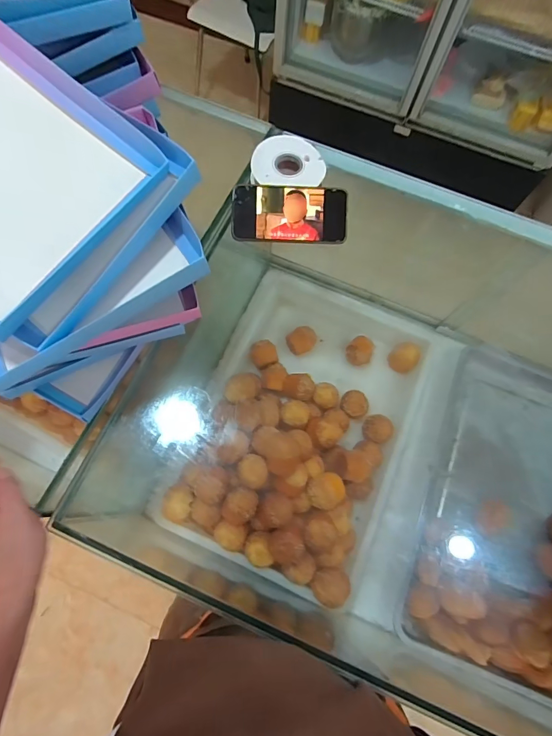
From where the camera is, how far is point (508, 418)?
2.780 ft

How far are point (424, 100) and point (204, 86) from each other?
1.137 metres

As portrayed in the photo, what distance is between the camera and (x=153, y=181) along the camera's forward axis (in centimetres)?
37.6

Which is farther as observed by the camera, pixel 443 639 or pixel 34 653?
pixel 34 653

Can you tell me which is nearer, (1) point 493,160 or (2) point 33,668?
(2) point 33,668

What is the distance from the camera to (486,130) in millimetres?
1485

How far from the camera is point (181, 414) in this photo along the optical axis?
781mm

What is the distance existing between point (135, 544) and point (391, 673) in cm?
49.1

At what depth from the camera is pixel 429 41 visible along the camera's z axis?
51.20 inches

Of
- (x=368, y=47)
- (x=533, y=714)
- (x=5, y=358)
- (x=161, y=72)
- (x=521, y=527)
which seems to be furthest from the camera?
(x=161, y=72)

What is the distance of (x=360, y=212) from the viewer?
60.18 inches

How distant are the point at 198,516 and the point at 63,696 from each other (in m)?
0.905

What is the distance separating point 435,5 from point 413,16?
0.095 meters

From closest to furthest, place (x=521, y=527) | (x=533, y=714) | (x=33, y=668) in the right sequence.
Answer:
(x=533, y=714) → (x=521, y=527) → (x=33, y=668)

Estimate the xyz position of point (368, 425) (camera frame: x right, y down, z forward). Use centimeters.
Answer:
(18.7, 11.8, 80.0)

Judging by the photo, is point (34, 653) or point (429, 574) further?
point (34, 653)

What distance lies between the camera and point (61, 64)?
16.22 inches

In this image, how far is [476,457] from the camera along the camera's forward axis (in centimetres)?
81.7

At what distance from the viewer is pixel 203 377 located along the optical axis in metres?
0.816

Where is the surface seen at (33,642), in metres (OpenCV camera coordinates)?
(-0.792, 0.897, 1.238)

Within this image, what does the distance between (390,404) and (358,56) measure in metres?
1.451

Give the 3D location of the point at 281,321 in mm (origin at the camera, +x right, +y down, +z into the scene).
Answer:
(11, -105, 883)

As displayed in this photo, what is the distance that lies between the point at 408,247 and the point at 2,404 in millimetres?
1517
